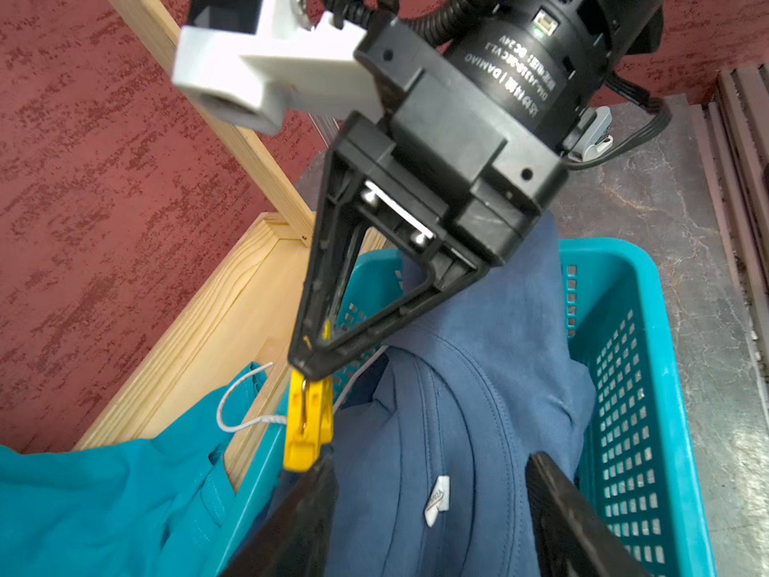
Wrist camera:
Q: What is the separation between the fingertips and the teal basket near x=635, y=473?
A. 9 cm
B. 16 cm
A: B. 16 cm
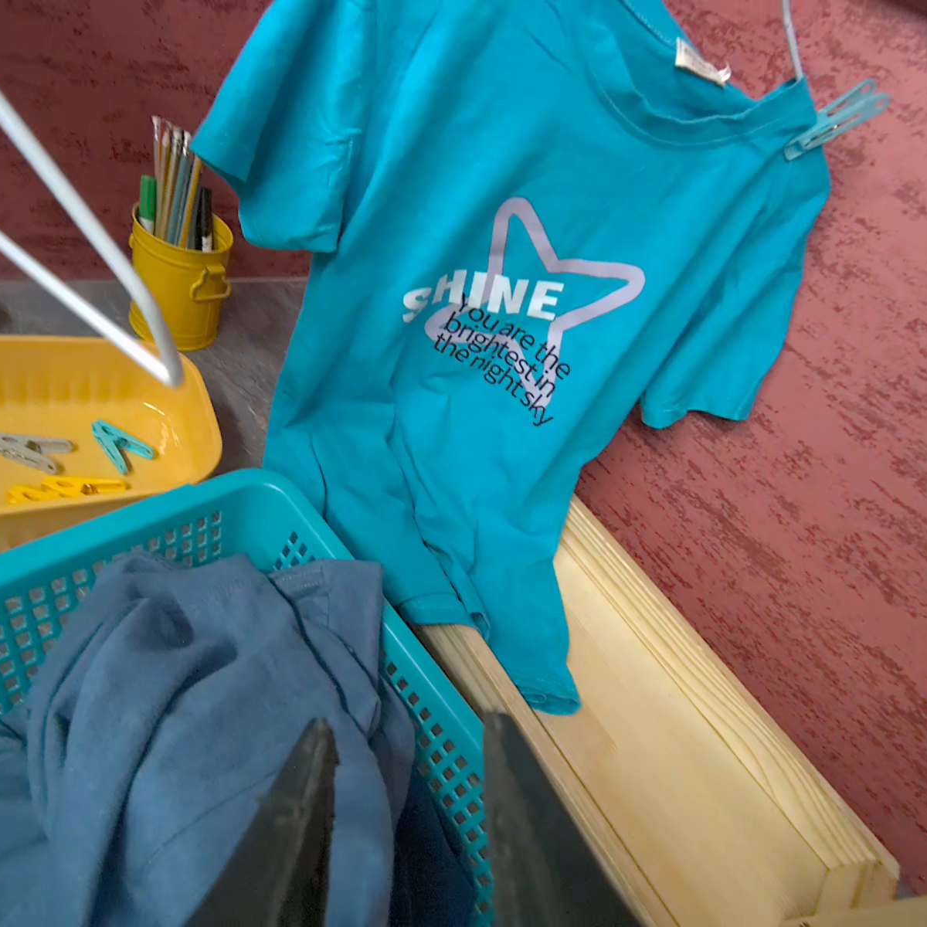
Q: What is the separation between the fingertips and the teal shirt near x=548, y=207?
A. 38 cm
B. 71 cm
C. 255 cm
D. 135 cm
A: A. 38 cm
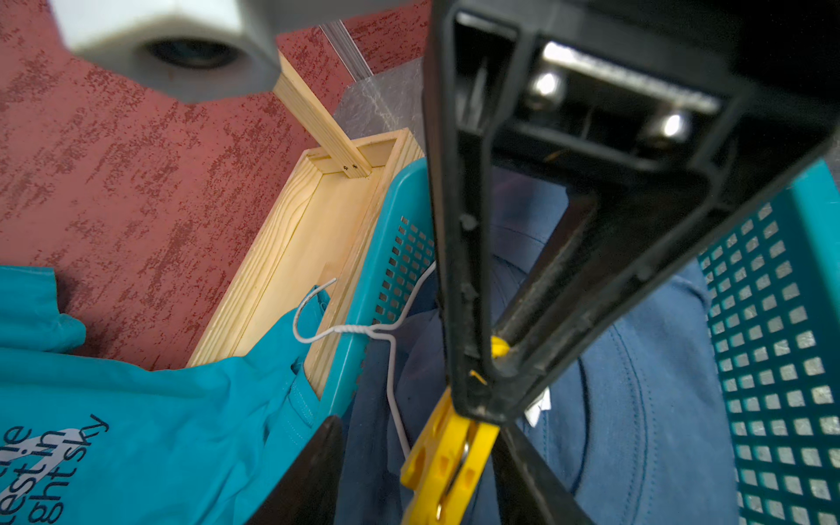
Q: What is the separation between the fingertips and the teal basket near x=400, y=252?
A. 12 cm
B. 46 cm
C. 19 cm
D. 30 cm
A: C. 19 cm
